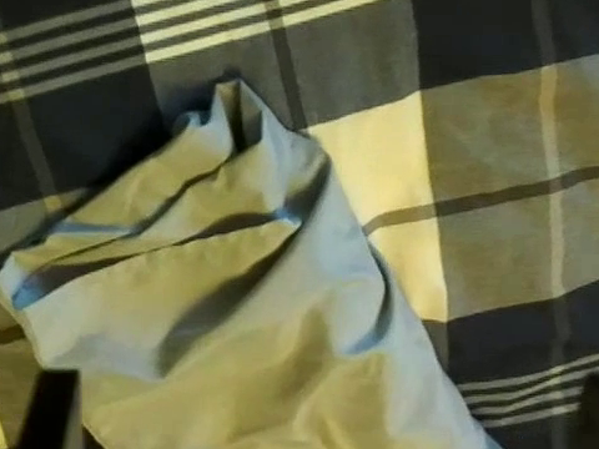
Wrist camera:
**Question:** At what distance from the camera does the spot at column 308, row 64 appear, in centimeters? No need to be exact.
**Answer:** about 56 centimeters

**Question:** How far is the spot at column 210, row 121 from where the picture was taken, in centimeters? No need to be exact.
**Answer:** about 52 centimeters

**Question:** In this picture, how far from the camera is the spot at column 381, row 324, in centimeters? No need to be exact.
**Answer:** about 55 centimeters

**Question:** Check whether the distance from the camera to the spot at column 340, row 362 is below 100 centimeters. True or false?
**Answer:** true

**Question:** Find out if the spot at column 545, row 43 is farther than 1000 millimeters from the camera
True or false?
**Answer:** false

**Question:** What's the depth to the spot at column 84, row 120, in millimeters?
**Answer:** about 531 millimeters

